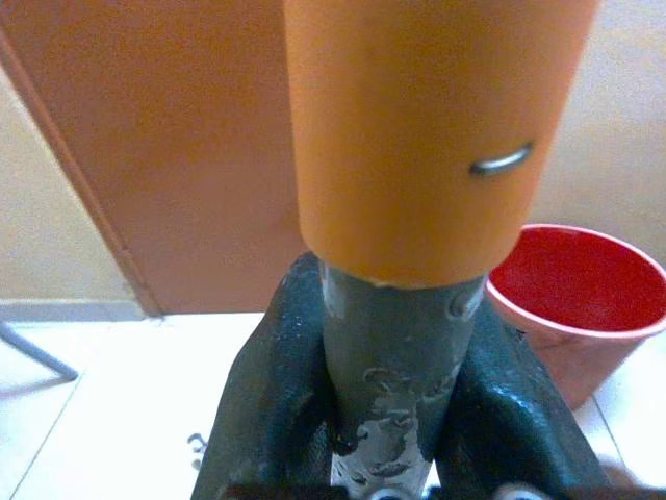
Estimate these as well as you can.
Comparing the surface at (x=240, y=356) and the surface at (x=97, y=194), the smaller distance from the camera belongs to the surface at (x=240, y=356).
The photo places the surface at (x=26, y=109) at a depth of 812 mm.
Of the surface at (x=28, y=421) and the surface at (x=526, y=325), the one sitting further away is the surface at (x=28, y=421).
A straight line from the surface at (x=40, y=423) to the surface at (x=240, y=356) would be 1093 mm long.
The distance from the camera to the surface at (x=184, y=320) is 1058 mm.
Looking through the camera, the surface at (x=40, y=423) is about 895 mm away.
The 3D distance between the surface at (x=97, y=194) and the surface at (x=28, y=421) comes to 508 mm.
